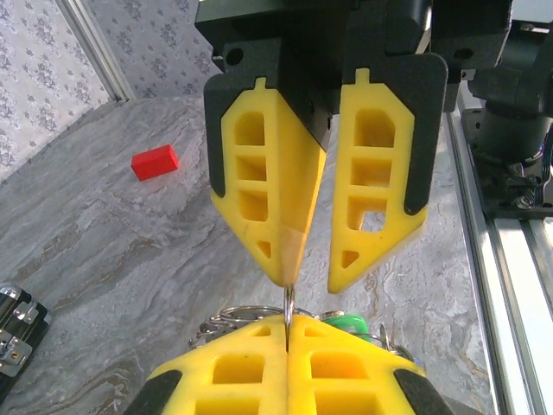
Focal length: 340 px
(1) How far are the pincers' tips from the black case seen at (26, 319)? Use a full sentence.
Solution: The Euclidean distance from the gripper fingertips to the black case seen at (26, 319) is 32.3 centimeters.
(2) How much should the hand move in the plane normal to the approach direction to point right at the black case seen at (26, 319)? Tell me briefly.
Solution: You'd move 23.5 centimeters to the left and 15.2 centimeters down.
